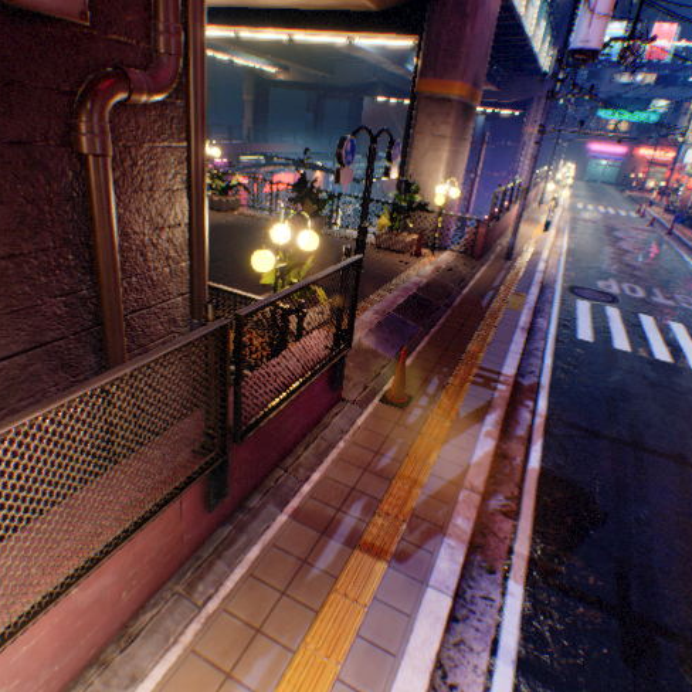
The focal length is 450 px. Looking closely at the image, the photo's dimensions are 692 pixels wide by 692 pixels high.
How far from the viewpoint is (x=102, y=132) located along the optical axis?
333cm

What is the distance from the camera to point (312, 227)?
14.7 metres

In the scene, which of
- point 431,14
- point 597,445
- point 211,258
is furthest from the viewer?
point 431,14

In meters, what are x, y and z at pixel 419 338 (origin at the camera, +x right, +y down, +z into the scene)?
(1.40, -0.18, 8.68)

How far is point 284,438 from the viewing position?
509cm

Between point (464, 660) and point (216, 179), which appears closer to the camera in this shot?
point (464, 660)

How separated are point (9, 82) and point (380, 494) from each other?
187 inches

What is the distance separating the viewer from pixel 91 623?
10.3 feet

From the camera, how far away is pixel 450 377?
7.46 m

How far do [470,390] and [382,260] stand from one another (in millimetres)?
6493

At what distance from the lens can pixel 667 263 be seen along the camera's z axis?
18.8m

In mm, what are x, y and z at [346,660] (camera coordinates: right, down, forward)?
(7, 2298, 3500)

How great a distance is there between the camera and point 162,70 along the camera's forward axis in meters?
3.67

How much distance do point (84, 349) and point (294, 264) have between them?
12.7 ft

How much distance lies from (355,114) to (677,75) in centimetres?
4500

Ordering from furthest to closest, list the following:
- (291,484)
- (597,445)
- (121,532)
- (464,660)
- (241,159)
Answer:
(241,159) → (597,445) → (291,484) → (464,660) → (121,532)

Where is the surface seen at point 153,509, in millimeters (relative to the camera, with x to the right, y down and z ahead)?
(-1266, 1069, 3083)

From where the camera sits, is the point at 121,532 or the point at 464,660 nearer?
the point at 121,532

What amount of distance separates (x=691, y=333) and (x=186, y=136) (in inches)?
492

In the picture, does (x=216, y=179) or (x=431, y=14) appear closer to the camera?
(x=431, y=14)

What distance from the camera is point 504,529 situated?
198 inches

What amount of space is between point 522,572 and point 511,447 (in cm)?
200

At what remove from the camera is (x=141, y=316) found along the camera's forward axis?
15.3 feet
